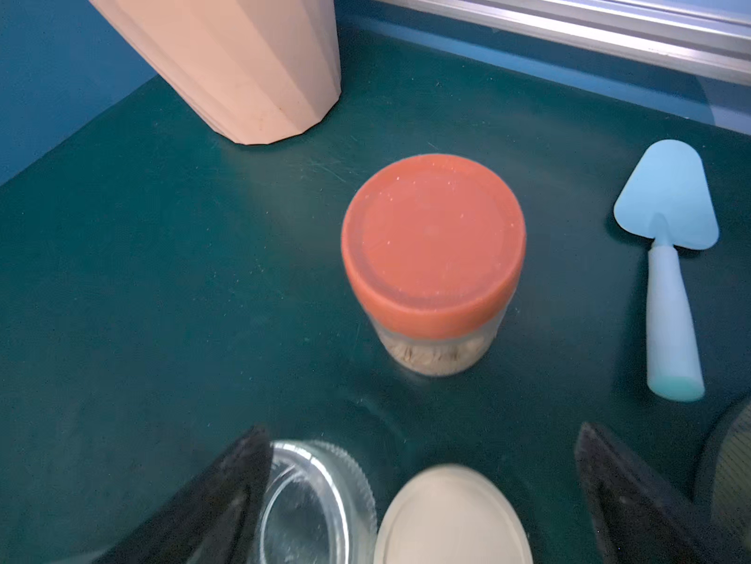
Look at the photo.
quick depth q: does the pale blue trowel need to go farther from the cam or closer to the cam to get to the beige lid? -> Closer.
When the beige lid is moved to the jar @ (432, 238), is the motion up or down in the image? -> Up.
When the beige lid is moved to the pale blue trowel, does it go right or left in the photo? -> Right.
Is advancing the gripper 100 mm too little to take its fingertips up to the jar? -> No.
The jar is fixed in place; which horizontal direction should the pale blue trowel be shifted to reach it? -> Left.
Take the pale blue trowel as the reference point: in the frame, is the beige lid up or down from it? -> Down.
